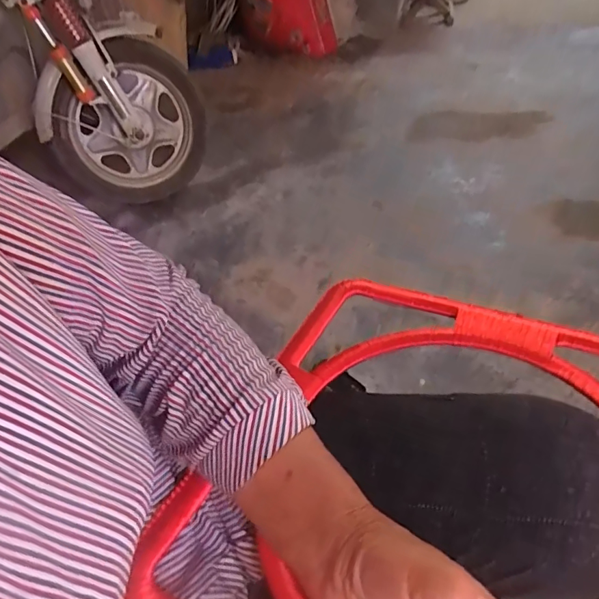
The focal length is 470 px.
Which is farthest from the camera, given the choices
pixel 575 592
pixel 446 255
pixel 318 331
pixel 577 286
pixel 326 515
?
pixel 446 255

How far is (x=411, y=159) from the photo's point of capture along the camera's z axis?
130.8 cm

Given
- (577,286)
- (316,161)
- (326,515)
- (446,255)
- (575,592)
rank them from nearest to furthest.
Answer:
1. (326,515)
2. (575,592)
3. (577,286)
4. (446,255)
5. (316,161)

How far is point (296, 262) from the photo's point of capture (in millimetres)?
1124

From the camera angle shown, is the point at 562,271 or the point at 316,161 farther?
the point at 316,161

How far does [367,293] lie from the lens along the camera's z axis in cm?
46.6

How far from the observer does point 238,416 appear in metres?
0.30

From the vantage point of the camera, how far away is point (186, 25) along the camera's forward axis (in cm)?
214.9

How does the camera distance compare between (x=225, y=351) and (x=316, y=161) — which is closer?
(x=225, y=351)

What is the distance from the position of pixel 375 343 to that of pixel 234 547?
0.19 meters

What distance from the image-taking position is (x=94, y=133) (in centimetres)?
127.1

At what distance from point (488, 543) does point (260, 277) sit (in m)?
0.86

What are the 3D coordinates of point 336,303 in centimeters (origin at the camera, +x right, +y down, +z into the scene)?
(3.5, 0.4, 45.9)

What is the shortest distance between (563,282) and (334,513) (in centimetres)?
99.2

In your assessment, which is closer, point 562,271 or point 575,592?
point 575,592

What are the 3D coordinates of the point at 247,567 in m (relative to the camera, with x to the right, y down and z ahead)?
(-0.034, 0.175, 0.309)

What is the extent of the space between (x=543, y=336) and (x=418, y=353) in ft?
1.67

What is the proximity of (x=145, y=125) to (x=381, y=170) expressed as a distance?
0.66m

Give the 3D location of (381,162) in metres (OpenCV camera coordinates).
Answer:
(0.237, -0.398, 1.375)

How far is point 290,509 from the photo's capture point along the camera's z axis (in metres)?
0.27

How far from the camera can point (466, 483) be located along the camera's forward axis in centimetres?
29.3

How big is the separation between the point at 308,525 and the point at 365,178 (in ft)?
4.08

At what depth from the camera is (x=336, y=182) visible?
144.7 cm
